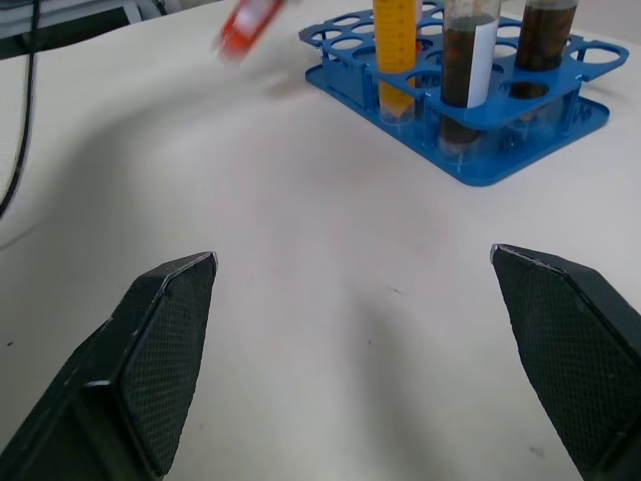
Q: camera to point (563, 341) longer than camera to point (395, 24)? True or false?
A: false
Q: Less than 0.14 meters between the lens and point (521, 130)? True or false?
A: false
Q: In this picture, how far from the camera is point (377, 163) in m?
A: Its depth is about 0.271 meters.
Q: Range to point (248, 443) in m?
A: I'd say 0.148 meters.
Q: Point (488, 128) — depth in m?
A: Depth: 0.213 meters.
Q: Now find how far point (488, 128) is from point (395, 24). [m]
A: 0.098 meters or so.
